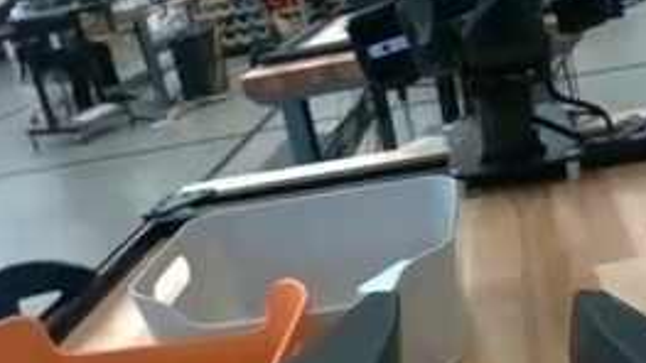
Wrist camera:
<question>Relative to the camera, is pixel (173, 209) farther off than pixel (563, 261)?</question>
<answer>yep</answer>
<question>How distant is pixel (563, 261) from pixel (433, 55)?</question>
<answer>17.8 cm</answer>
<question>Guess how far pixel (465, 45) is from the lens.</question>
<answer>57.3 cm</answer>
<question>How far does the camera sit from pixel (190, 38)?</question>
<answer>538.9 cm</answer>
